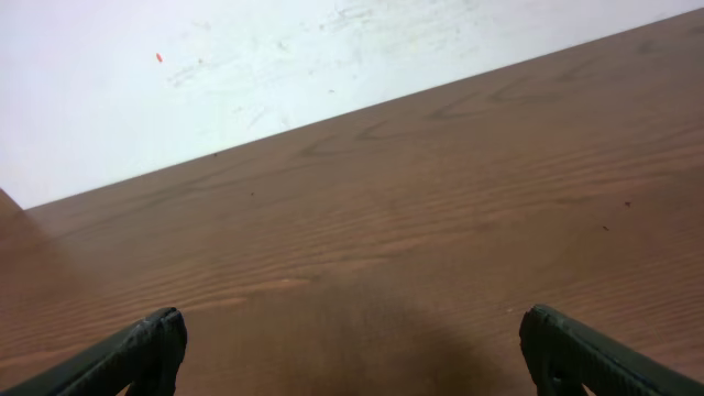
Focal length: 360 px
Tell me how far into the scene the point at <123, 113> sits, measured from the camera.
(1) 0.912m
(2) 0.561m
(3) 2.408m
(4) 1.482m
2
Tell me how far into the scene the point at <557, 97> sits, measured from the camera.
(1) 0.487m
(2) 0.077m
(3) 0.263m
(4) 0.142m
1
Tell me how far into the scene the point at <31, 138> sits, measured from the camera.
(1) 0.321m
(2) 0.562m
2
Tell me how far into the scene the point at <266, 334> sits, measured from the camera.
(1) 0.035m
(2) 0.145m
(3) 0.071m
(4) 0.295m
4
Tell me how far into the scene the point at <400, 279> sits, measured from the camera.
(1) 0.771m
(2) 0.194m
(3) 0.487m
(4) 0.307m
4
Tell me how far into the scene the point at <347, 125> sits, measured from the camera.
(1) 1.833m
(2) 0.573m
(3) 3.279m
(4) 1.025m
2
